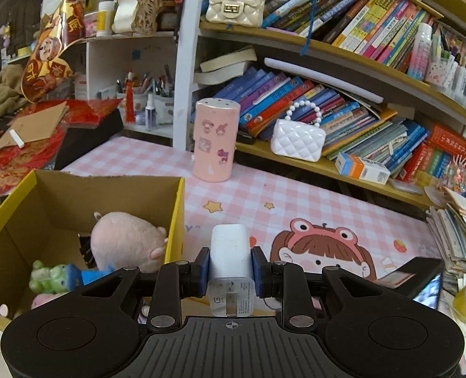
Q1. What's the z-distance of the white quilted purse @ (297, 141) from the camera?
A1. 538 mm

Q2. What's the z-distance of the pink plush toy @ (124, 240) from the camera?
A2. 253 mm

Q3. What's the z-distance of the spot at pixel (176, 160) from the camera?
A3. 561 mm

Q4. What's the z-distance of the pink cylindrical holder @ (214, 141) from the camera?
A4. 449 mm

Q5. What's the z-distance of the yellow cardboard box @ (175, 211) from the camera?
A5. 234 mm

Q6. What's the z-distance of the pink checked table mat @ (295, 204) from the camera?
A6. 477 mm

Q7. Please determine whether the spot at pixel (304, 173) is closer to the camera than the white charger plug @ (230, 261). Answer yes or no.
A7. no

